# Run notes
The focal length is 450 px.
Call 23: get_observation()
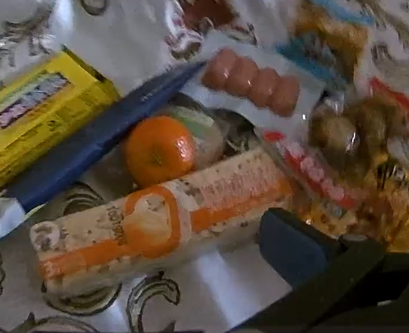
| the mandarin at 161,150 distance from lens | 21.4cm |
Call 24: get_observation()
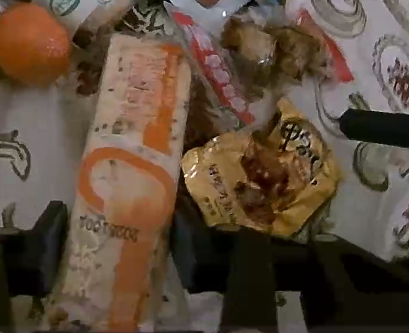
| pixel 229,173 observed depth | 20.4cm |
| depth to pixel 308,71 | 26.6cm |
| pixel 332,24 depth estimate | 29.4cm |
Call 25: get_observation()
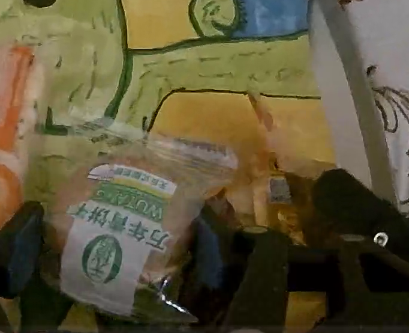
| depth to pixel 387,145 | 23.3cm |
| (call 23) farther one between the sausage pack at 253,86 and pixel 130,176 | the sausage pack at 253,86 |
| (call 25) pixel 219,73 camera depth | 24.8cm |
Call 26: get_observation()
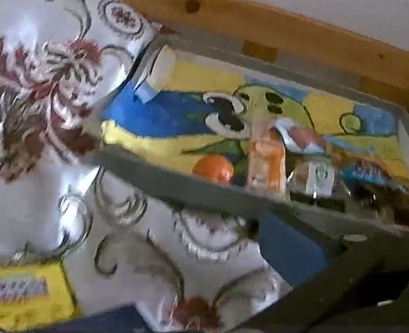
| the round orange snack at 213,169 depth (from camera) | 37.8cm |
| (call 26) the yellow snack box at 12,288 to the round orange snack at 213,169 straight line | 18.9cm |
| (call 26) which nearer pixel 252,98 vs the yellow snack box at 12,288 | the yellow snack box at 12,288 |
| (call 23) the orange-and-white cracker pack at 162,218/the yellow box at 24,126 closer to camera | the orange-and-white cracker pack |
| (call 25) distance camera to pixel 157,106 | 22.1cm |
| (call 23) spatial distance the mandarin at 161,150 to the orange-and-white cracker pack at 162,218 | 3.4cm |
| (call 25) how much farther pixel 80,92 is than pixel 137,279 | 7.8cm |
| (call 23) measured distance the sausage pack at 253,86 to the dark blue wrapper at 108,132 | 9.8cm |
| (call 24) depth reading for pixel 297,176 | 22.7cm |
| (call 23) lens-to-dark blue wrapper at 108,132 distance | 23.8cm |
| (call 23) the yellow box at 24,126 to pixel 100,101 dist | 4.7cm |
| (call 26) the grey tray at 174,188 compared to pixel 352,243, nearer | pixel 352,243 |
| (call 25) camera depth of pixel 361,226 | 14.3cm |
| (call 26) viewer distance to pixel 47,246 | 31.4cm |
